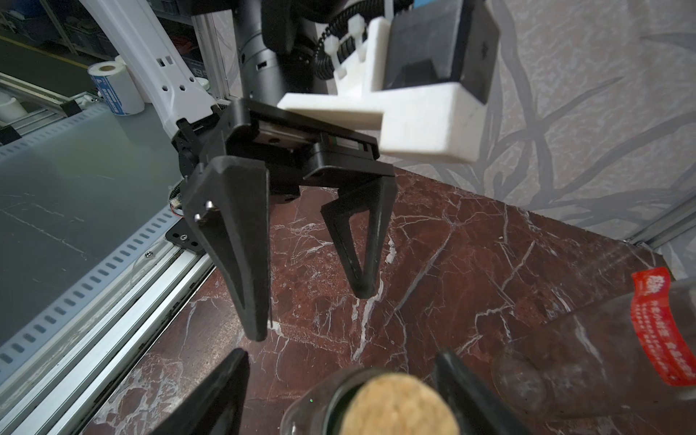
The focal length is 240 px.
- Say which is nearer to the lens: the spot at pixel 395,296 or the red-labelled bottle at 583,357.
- the red-labelled bottle at 583,357
